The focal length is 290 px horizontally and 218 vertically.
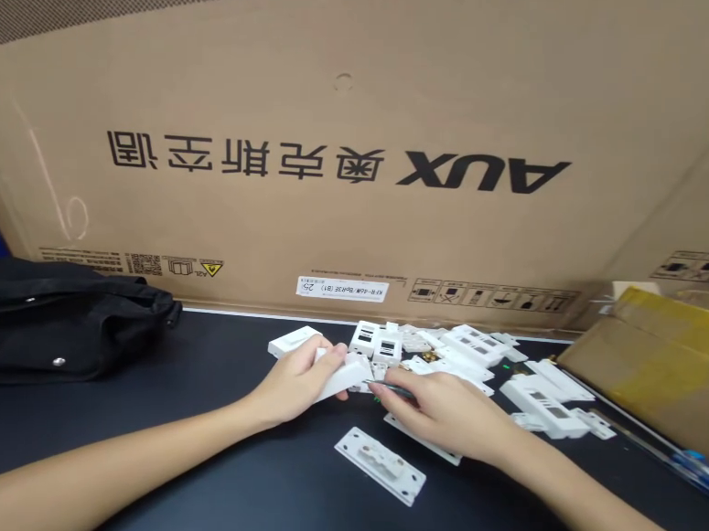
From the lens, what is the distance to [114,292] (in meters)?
0.289

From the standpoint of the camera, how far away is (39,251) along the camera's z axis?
14.30 inches

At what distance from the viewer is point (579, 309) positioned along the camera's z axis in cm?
57.3

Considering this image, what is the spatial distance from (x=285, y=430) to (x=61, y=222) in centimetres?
48.2

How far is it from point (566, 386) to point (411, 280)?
26.6 centimetres

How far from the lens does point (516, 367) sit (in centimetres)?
48.2

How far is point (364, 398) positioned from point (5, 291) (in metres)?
0.440

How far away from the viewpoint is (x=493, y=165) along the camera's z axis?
41.5 cm

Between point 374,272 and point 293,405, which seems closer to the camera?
point 293,405

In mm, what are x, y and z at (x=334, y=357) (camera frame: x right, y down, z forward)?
(-21, 121, 284)

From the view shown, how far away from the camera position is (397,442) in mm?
305

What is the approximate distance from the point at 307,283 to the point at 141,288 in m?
0.239

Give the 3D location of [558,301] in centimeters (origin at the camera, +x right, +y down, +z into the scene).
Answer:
(31.3, 7.9, 55.4)

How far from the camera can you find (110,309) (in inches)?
10.86

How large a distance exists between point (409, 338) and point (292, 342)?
203mm

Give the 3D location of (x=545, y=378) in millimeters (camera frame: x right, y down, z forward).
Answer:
(254, 208, 465)

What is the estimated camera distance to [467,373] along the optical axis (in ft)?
1.438

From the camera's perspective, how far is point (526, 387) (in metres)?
0.409

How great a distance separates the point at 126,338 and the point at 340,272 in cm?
31.5
